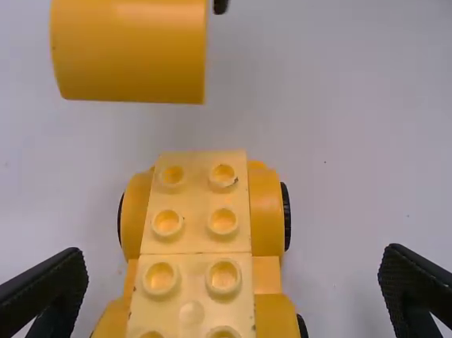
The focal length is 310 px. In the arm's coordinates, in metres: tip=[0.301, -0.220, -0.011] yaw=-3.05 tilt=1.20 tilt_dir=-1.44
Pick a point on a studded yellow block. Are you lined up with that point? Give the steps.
Studded yellow block: at (194, 294)
Where the gripper would land if lowered vertically: (233, 263)
Gap right in the picture ≈ -0.009 m
Gap up in the picture ≈ -0.012 m
Picture right, in the arm's axes = (cos(yaw), sin(yaw)) = (cos(-3.05), sin(-3.05)) = (-0.996, -0.091)
Picture up, in the arm's axes = (-sin(yaw), cos(yaw)) = (0.091, -0.996)
Move = gap right * picture right + gap up * picture up = -0.009 * (-0.996, -0.091) + (-0.012) * (0.091, -0.996) = (0.008, 0.013) m
Target = tip + move = (0.301, -0.220) + (0.008, 0.013) = (0.309, -0.207) m
Length of the move = sqrt(0.008^2 + 0.013^2) = 0.015 m
Lined up (within 0.02 m)? 0.015 < 0.02, so yes
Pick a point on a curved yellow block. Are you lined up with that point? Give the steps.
Curved yellow block: at (128, 15)
Where the gripper would land if lowered vertically: (233, 263)
Gap right in the picture ≈ -0.016 m
Gap up in the picture ≈ 0.026 m
Picture right, in the arm's axes = (cos(yaw), sin(yaw)) = (cos(-3.05), sin(-3.05)) = (-0.996, -0.091)
Picture up, in the arm's axes = (-sin(yaw), cos(yaw)) = (0.091, -0.996)
Move = gap right * picture right + gap up * picture up = -0.016 * (-0.996, -0.091) + 0.026 * (0.091, -0.996) = (0.018, -0.024) m
Target = tip + move = (0.301, -0.220) + (0.018, -0.024) = (0.319, -0.244) m
Length of the move = sqrt(0.018^2 + (-0.024)^2) = 0.030 m
Lined up (within 0.02 m)? 0.030 >= 0.02, so no
